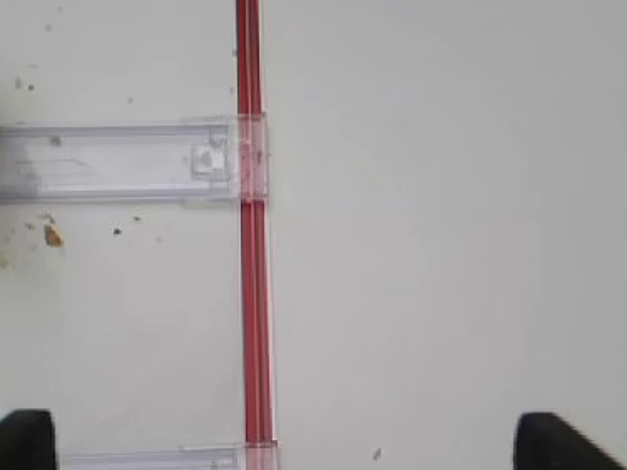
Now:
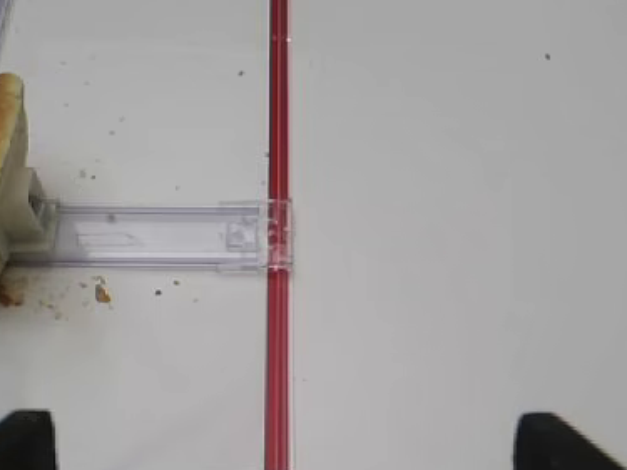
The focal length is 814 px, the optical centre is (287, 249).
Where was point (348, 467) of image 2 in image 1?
[336, 428]
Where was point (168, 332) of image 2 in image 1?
[130, 279]
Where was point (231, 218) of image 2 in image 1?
[196, 138]
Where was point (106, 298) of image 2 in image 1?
[57, 241]
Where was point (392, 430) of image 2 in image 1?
[383, 385]
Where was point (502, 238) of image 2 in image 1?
[506, 153]
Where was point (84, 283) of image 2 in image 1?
[30, 223]
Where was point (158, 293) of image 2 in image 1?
[116, 232]
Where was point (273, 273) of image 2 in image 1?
[246, 205]
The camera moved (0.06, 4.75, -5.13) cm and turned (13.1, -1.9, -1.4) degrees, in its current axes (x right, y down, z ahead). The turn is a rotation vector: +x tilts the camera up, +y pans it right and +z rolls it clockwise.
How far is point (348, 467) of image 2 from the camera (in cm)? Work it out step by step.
Match in image 1: (336, 428)
Lens distortion: small
Corrected for the turn = (336, 428) rotated by (-13.1, 1.9, 1.4) degrees = (361, 640)
Shift in y = 640 - 467 = 173 px
Pixels from centre = 640 - 249 = 391 px
Depth = (focal length * move down - pixels from centre * move ahead) / shift = (814 * 4.75 - 391 * (-5.13)) / 173 = (3866.5 - (-2005.83)) / 173 = 5872.33 / 173 = 33.9 cm
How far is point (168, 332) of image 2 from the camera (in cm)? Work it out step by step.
Match in image 1: (130, 279)
Lens distortion: small
Corrected for the turn = (130, 279) rotated by (-13.1, 1.9, 1.4) degrees = (150, 466)
Shift in y = 466 - 332 = 134 px
Pixels from centre = 466 - 249 = 217 px
Depth = (focal length * move down - pixels from centre * move ahead) / shift = (814 * 4.75 - 217 * (-5.13)) / 134 = (3866.5 - (-1113.21)) / 134 = 4979.71 / 134 = 37.2 cm
